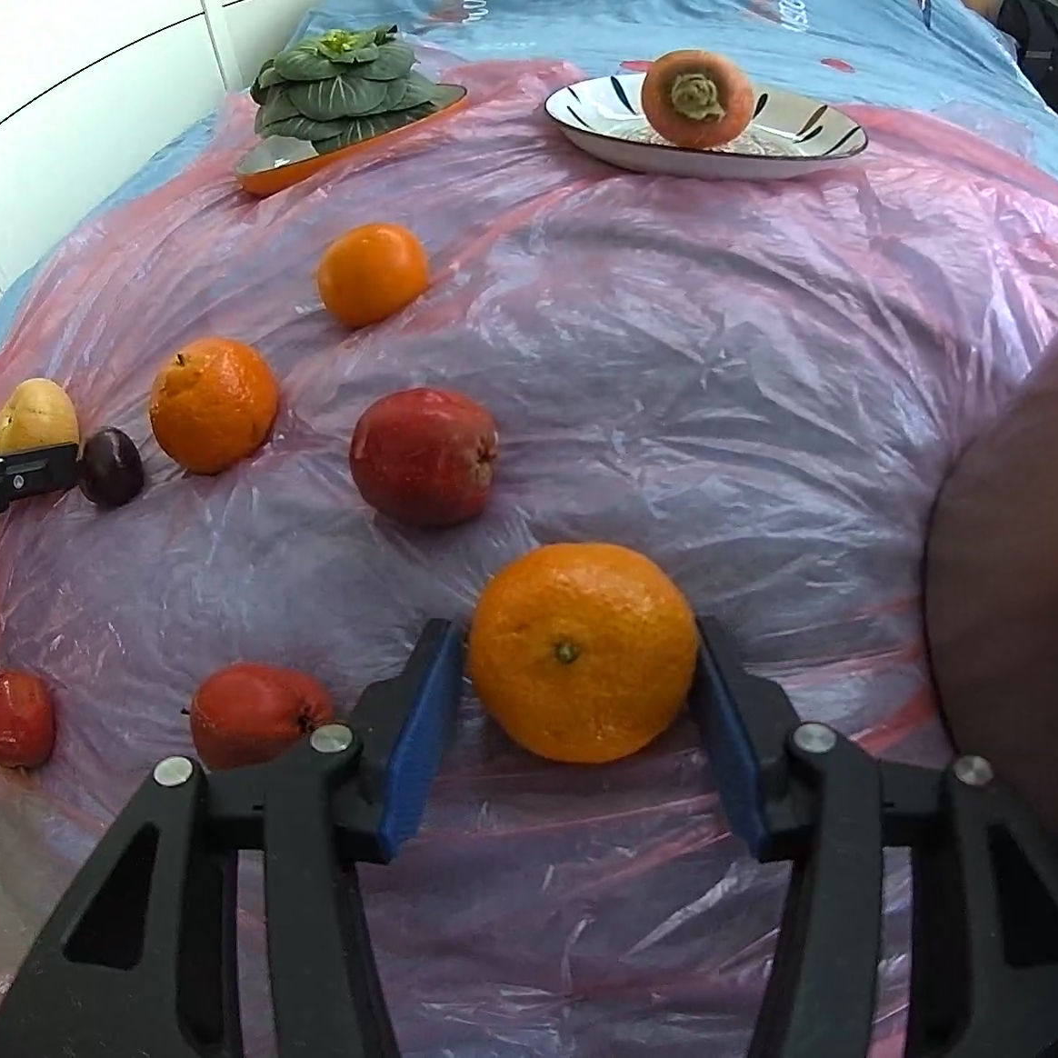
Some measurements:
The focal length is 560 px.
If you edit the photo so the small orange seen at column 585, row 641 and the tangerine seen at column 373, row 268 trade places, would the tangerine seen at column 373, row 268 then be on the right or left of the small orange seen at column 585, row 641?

right

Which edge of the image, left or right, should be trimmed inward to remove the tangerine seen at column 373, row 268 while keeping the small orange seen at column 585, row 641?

left

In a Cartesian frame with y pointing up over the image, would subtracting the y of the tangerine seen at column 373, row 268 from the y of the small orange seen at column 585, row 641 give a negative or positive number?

negative

